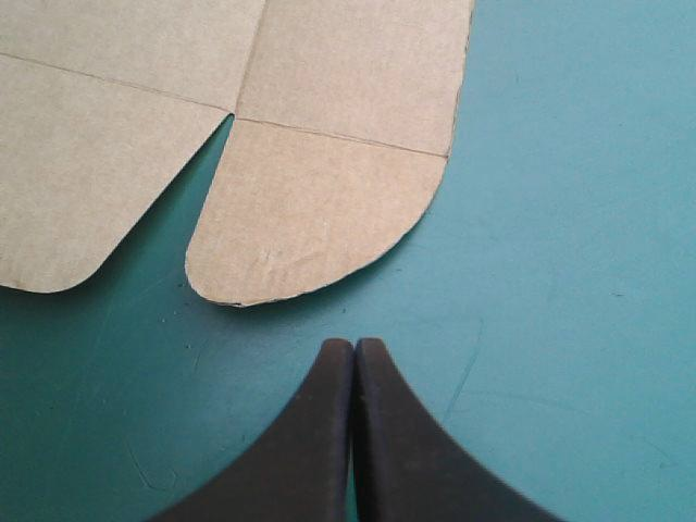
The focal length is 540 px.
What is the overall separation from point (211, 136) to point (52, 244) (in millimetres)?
74

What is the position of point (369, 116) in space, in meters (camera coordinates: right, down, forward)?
(0.009, -0.050, 0.226)

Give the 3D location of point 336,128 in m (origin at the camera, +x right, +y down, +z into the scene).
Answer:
(-0.004, -0.045, 0.224)

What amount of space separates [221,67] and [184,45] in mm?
21

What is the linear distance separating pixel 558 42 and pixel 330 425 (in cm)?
21.8

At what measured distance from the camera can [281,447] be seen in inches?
3.01

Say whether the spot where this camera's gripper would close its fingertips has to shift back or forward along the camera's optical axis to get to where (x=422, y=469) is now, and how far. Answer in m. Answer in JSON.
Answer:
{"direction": "back", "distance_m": 0.051}

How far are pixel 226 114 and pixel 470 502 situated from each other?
0.645ft

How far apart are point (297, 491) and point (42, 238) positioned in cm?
18.5

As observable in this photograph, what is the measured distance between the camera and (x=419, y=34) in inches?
9.45

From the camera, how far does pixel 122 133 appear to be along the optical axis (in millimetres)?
225

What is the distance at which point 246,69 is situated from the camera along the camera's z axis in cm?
23.6

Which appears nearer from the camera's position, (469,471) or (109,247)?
(469,471)

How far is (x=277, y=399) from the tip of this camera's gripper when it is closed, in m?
0.076

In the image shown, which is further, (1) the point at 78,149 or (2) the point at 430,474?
(1) the point at 78,149

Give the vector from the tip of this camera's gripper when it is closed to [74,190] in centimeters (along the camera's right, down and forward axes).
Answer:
(-11.0, -5.0, 9.4)

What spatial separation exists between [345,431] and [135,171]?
16.9cm

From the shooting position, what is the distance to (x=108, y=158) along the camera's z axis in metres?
0.221

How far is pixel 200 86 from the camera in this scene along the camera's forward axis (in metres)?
0.233

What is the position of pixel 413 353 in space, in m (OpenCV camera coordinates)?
(0.024, 0.043, 0.194)

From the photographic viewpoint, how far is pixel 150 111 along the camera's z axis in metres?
0.229

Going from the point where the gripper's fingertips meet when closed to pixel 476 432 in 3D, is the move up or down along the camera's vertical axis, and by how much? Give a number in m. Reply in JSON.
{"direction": "down", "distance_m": 0.035}

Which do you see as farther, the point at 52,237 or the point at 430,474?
the point at 52,237

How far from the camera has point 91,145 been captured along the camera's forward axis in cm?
22.3

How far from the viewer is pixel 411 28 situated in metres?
0.241
